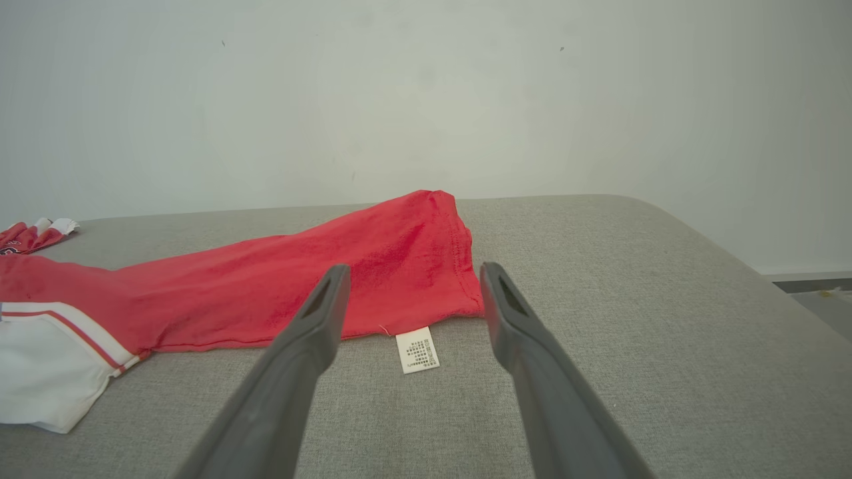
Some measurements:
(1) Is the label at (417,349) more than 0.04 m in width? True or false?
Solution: false
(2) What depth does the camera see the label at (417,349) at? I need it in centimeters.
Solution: 24 cm or so.
